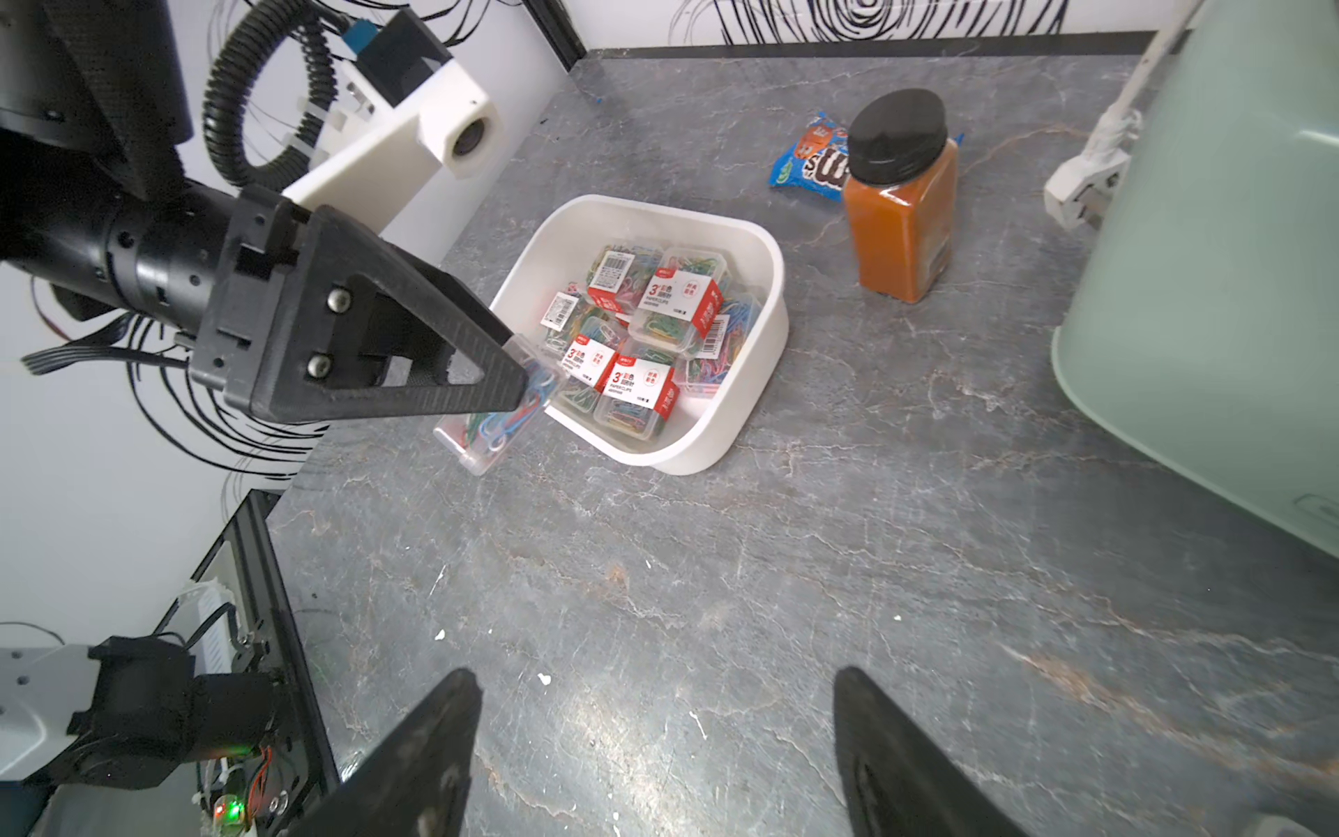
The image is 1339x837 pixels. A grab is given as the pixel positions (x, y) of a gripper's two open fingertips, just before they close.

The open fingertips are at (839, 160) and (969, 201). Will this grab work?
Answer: Yes

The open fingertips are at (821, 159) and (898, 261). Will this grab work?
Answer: No

